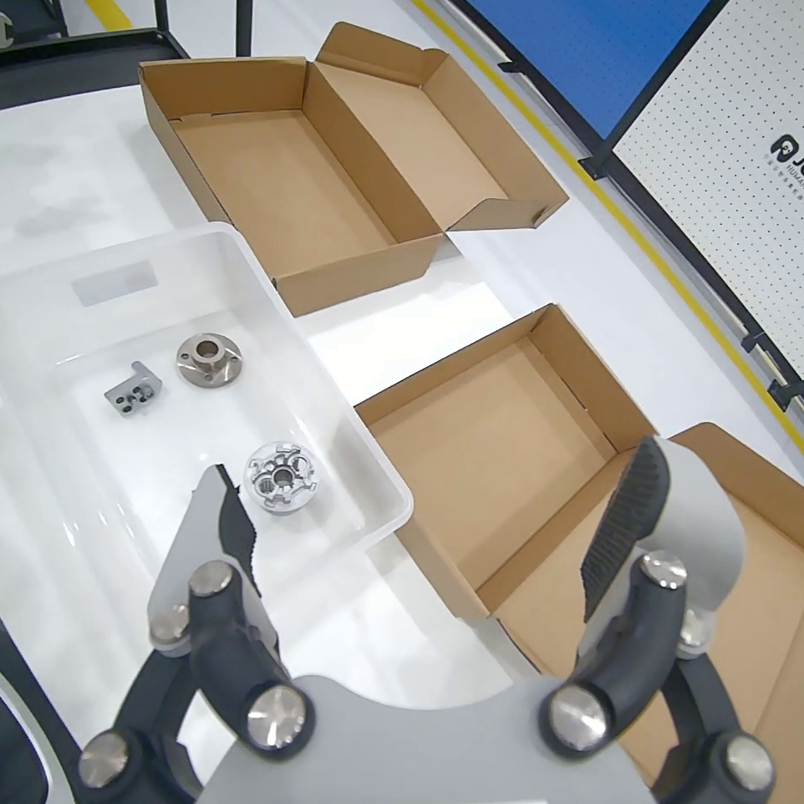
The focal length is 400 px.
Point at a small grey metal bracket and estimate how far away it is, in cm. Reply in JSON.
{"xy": [140, 389], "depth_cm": 33.8}
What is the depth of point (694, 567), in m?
0.080
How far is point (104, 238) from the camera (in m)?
0.370
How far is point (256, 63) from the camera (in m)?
0.456
